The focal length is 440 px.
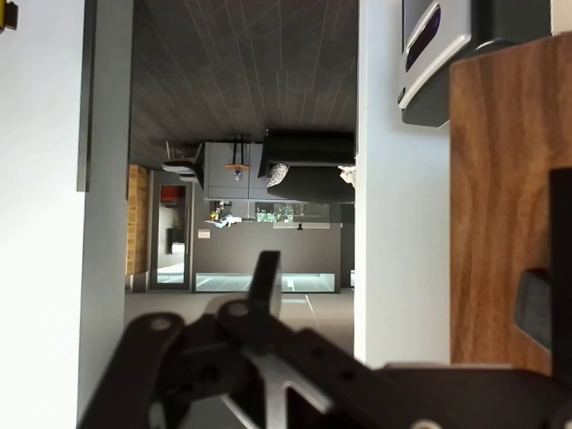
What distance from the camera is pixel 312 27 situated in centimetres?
295.2

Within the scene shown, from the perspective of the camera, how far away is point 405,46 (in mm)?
768

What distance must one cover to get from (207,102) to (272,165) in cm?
126.8

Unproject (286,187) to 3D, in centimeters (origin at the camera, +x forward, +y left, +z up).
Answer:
(557.1, -0.9, 34.4)

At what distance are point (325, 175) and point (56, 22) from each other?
3.82 m

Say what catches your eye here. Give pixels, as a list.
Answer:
- brown wooden cabinet panel (496, 179)

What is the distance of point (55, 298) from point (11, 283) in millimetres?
189

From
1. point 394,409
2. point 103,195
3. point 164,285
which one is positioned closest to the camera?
point 394,409

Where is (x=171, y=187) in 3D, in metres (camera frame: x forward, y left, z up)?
(7.978, 2.040, 0.484)

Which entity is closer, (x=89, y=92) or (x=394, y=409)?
(x=394, y=409)

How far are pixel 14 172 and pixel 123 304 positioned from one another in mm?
870

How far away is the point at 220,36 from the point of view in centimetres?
315.1

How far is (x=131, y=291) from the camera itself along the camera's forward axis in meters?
7.69

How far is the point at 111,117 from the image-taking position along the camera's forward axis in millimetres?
2244

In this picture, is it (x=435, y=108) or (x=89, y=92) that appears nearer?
(x=435, y=108)

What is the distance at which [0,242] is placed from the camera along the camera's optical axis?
1936 millimetres

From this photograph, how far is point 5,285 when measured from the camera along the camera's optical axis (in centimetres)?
192.8

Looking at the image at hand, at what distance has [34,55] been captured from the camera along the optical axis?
198.8cm
